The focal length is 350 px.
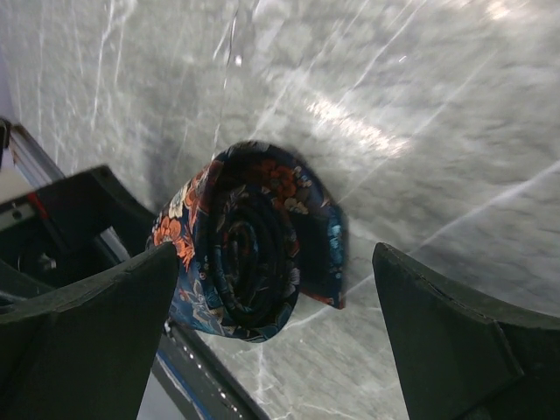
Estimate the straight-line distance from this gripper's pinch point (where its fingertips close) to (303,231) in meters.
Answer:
0.044

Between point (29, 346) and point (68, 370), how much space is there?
15 millimetres

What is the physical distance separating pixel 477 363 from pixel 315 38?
145 millimetres

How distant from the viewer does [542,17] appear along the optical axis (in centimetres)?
10.6

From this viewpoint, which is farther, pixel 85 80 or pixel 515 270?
pixel 85 80

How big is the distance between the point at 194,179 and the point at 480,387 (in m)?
0.145

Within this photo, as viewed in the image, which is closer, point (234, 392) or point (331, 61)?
point (331, 61)

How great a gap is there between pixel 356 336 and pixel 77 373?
0.150 metres

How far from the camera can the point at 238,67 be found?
19.8cm

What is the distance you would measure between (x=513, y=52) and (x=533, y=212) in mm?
55

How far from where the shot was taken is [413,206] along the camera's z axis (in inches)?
5.95

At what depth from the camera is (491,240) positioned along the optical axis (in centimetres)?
13.4

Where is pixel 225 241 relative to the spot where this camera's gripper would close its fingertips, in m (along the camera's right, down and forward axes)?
(-0.025, -0.002, 0.022)

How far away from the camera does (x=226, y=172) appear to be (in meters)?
0.177

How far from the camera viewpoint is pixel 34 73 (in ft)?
1.450

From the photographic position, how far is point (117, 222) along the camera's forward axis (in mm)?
271

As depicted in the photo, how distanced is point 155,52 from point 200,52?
55mm

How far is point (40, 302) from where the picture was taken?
0.082 m

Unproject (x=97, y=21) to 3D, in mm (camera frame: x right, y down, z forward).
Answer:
(-162, -160, 292)

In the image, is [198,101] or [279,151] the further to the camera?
[198,101]

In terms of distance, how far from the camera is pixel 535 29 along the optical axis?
10.8 centimetres

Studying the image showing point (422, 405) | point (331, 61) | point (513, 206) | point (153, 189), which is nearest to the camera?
point (422, 405)

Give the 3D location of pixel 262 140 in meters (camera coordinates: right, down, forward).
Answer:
(-0.014, -0.039, 0.201)

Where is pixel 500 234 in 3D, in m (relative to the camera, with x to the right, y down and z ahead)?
(0.082, 0.010, 0.131)

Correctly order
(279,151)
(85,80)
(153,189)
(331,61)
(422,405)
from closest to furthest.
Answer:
(422,405), (331,61), (279,151), (153,189), (85,80)

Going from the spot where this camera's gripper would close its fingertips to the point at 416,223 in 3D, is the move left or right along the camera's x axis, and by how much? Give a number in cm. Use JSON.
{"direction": "right", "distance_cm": 6.3}

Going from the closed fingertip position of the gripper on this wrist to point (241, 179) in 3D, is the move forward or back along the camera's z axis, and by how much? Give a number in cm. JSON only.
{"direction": "forward", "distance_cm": 3.7}
